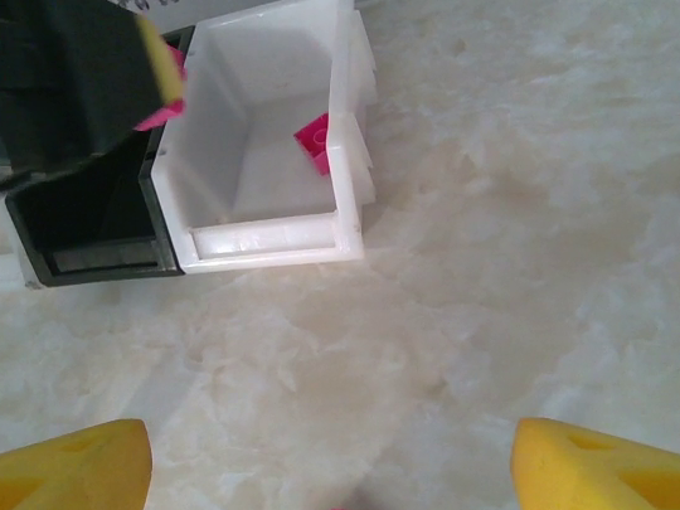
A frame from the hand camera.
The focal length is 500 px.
In terms of depth, which comes first from the camera: the spot at pixel (x=302, y=229) or the spot at pixel (x=88, y=262)?
Answer: spot at pixel (x=302, y=229)
In this picture, how far from the camera is the spot at pixel (x=508, y=228)? Use cm. Digits only.
Answer: 29.4
camera to the table at (x=493, y=263) distance pls
Use cm. Digits only.
Answer: 28.7
Where along the depth axis is the spot at pixel (x=592, y=66), counting from the camera? Use cm. Digits only.
Answer: 33.1
Is the spot at pixel (x=276, y=305) less than 50 cm out from the lens?
Answer: yes
Which object, the spot at pixel (x=659, y=106) or the spot at pixel (x=592, y=312), has more distance to the camera?
Answer: spot at pixel (x=659, y=106)
